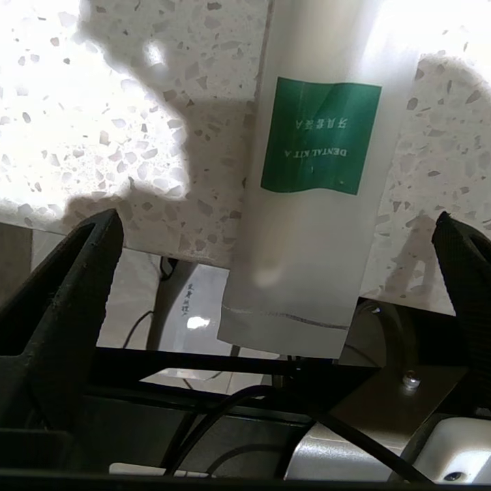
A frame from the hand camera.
The estimated distance from the green label at (322, 111) to the long pale plastic-wrapped packet at (341, 55) is 1.5 centimetres.
The green label at (322, 111) is roughly 2.7 centimetres across.
From the viewpoint of this photo, the green label at (322, 111) is 11.2 centimetres away.
